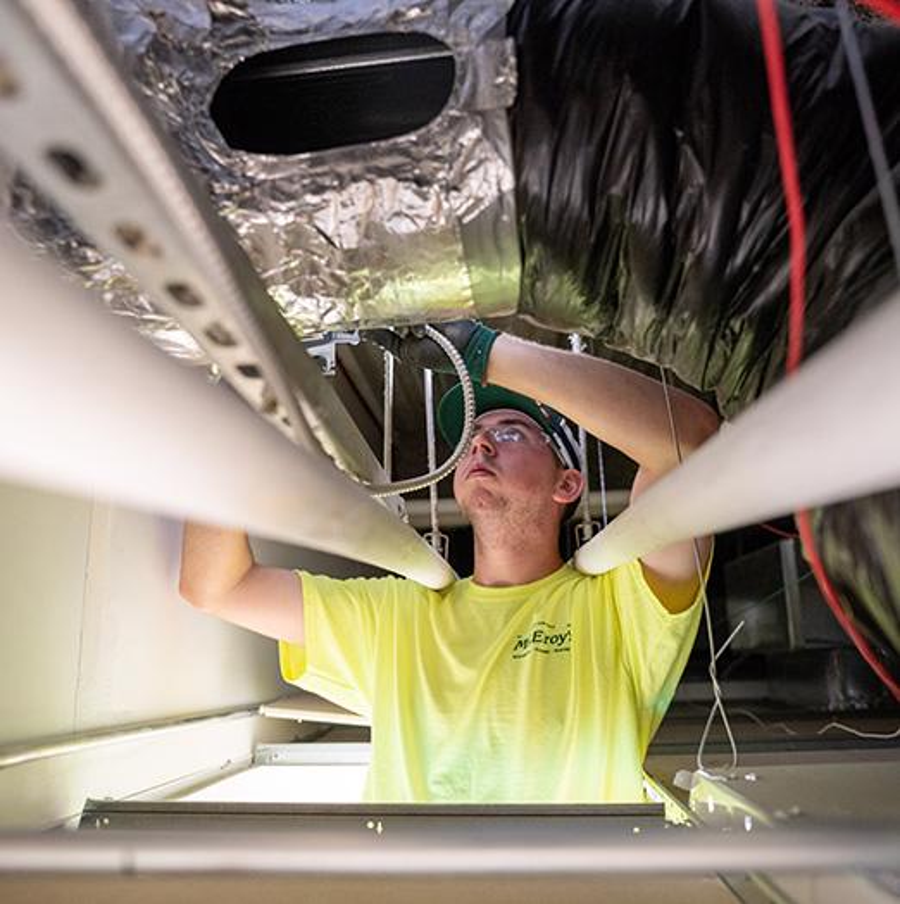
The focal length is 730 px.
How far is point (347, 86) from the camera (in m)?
0.655
